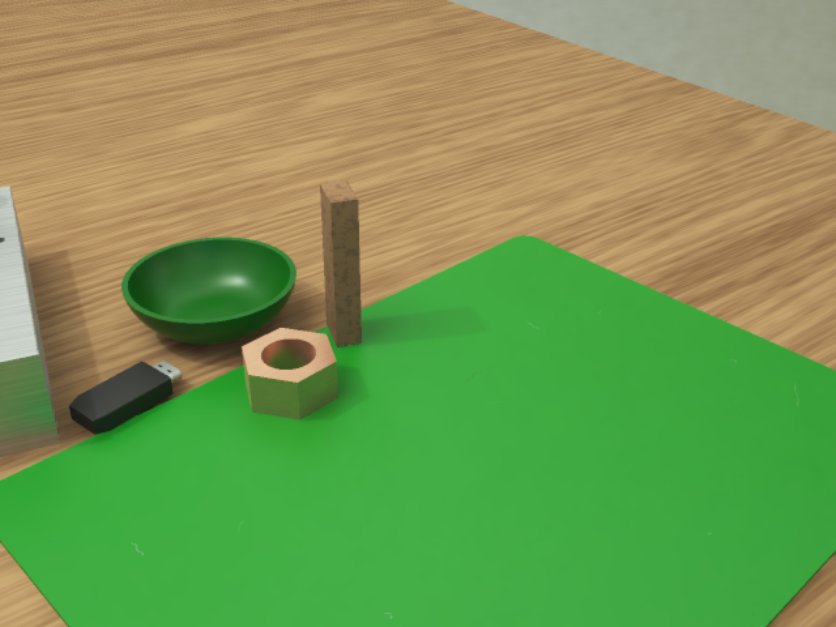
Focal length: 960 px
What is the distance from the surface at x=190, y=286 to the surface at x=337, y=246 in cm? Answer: Roughly 10.8cm
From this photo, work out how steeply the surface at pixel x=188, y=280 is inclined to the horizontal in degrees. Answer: Roughly 46 degrees
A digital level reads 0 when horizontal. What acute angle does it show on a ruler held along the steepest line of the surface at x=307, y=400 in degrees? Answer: Roughly 90 degrees
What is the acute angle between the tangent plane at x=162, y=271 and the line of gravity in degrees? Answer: Roughly 28 degrees
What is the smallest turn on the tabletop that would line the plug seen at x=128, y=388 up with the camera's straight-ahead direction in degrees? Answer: Roughly 38 degrees
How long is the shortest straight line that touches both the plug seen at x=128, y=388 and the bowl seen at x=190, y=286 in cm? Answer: Roughly 1.3cm
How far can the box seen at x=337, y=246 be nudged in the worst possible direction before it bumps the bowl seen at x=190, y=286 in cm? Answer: Roughly 1.5cm
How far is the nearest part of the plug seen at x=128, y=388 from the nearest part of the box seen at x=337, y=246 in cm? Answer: Roughly 7.4cm
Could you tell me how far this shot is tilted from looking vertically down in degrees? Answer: Roughly 58 degrees
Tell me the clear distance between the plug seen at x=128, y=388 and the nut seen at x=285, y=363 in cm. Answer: Roughly 2.8cm
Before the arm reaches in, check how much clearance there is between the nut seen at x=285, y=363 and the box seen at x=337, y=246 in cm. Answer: Roughly 1.9cm
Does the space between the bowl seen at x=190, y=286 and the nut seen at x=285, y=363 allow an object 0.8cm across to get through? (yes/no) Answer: Yes
